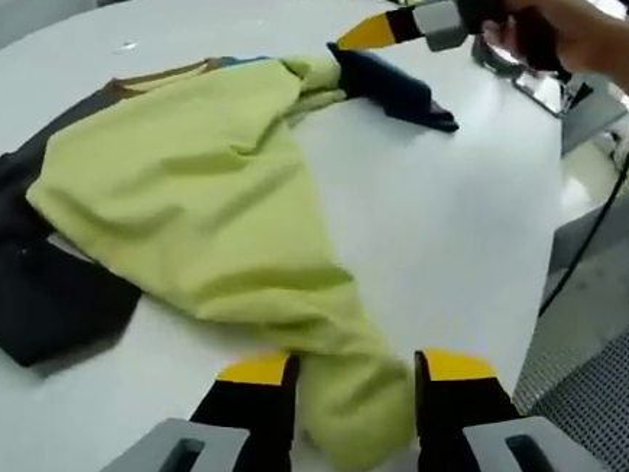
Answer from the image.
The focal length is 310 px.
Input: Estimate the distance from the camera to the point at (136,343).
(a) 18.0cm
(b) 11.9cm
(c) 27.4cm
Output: b
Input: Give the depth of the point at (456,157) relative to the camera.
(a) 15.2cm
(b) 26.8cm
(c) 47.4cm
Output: b
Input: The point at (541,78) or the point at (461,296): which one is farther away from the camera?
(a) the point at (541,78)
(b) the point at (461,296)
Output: a
